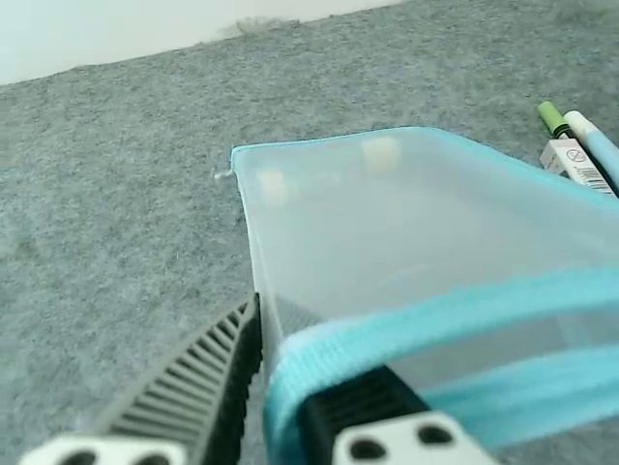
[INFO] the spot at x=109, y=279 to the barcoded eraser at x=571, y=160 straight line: 26.2 centimetres.
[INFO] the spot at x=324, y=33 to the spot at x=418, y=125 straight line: 14.0 centimetres.
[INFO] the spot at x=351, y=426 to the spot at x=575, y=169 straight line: 22.8 centimetres.
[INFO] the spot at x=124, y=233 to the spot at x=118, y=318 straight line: 5.4 centimetres.
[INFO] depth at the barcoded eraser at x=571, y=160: 24.6 centimetres.
